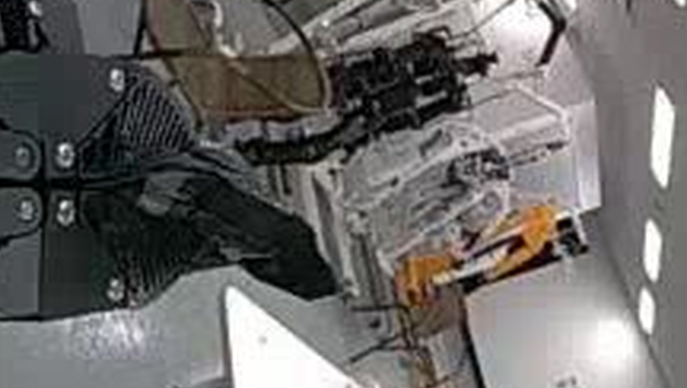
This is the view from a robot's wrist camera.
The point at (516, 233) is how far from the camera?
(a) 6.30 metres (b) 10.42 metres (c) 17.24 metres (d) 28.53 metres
(a)
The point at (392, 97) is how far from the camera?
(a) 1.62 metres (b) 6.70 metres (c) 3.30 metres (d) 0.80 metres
(c)
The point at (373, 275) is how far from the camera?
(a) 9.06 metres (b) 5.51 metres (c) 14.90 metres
(b)
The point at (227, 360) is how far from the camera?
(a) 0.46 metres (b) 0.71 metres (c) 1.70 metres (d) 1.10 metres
(d)
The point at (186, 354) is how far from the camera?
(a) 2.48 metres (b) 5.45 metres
(a)
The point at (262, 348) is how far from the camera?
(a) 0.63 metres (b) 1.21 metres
(b)
